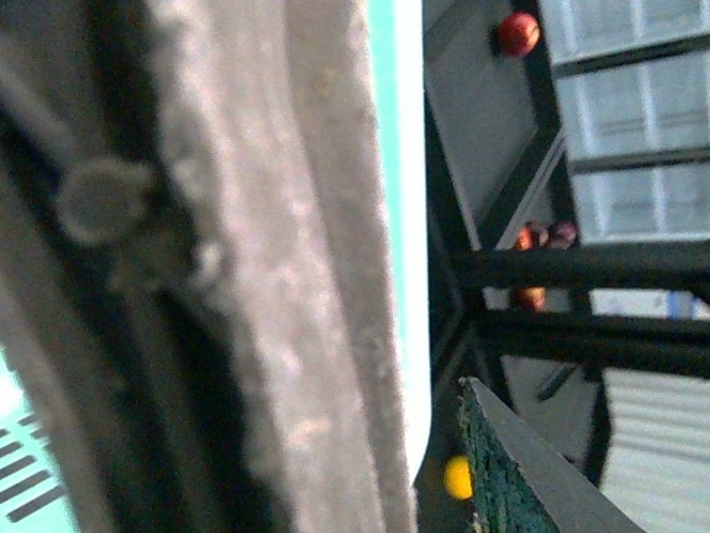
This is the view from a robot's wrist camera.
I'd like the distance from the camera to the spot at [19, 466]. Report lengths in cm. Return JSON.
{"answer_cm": 27.2}
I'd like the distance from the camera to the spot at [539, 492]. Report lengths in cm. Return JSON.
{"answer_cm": 7.4}
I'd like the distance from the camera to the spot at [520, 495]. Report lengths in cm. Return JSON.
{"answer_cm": 7.9}
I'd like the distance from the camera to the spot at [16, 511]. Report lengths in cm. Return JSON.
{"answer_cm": 24.9}
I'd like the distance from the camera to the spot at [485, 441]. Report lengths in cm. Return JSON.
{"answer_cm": 8.9}
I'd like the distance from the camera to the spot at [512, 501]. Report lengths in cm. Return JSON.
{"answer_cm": 8.2}
